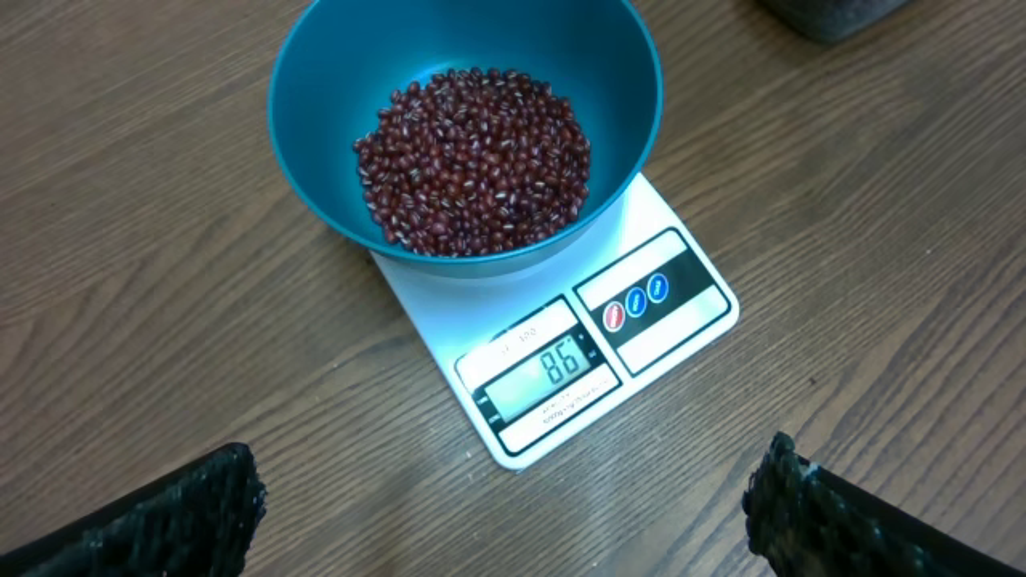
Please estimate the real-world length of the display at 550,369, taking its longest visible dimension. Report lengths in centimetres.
approximately 5.2 cm
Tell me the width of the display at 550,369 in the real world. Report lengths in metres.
approximately 0.021 m
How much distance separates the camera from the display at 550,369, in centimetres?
approximately 26.3 cm
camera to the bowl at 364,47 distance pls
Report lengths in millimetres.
approximately 263 mm
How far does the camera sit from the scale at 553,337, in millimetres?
approximately 267 mm
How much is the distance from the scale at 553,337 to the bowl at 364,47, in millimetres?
approximately 176 mm
